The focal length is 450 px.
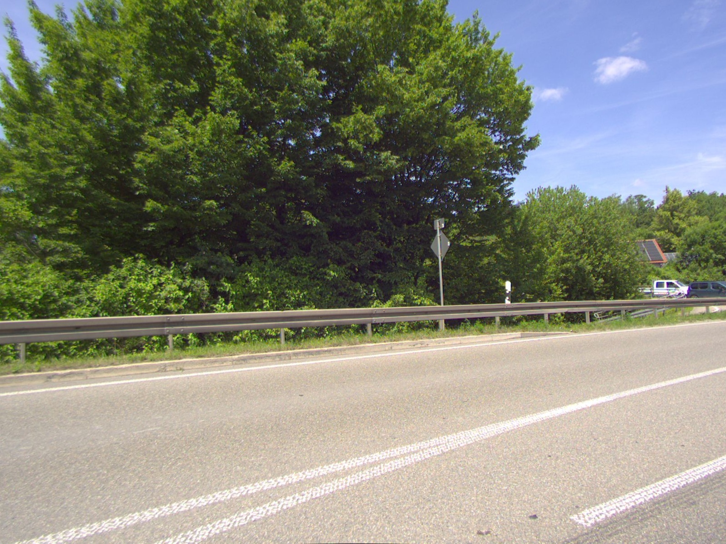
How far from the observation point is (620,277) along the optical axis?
27251 millimetres

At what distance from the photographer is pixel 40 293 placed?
8514 millimetres

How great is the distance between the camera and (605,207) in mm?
26712

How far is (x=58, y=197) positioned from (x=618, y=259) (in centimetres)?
2609

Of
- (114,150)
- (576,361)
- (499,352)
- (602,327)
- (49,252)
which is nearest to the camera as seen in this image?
(576,361)

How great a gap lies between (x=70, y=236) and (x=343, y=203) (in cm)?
681

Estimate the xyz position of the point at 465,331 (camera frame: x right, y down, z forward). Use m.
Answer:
(2.36, 1.31, 10.30)

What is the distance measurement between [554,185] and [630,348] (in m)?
22.3

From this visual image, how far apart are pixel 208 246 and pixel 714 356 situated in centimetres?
1195

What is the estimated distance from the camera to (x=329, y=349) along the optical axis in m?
8.14

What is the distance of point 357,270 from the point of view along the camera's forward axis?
48.8 feet

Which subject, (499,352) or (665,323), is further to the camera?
(665,323)

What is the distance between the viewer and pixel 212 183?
9.99 m

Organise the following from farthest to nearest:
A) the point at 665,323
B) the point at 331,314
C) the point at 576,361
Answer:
the point at 665,323 > the point at 331,314 > the point at 576,361

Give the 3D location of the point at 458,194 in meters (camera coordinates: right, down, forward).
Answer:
(2.95, -2.31, 13.84)

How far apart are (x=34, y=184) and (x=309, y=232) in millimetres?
6116

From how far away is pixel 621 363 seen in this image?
759 cm

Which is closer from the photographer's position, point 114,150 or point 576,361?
point 576,361

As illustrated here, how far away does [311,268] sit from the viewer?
11.9m

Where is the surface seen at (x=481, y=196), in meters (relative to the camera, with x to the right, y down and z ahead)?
(3.48, -2.13, 13.15)

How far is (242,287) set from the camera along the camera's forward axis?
10.5 m

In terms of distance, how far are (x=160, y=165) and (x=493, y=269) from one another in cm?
1053

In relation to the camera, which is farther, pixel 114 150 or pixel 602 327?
pixel 602 327
